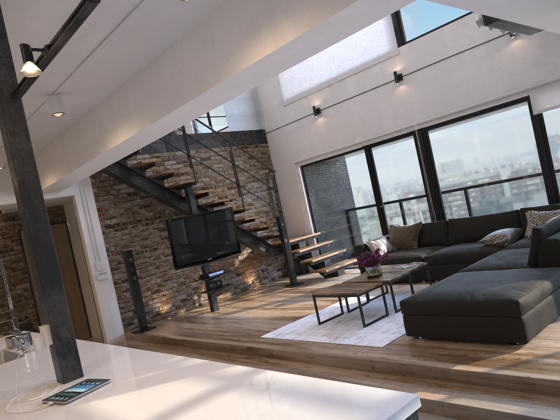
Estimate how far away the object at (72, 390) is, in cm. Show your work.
Edges: (42, 401), (111, 381)
True size ≈ 31.9 cm
Size in the image = √((111 - 42)² + (401 - 381)²) = 72 px
Focal length ≈ 480 px
Distance from the camera = focal length · true size / size in the image = 480 · 31.9 / 72 = 212.7 cm
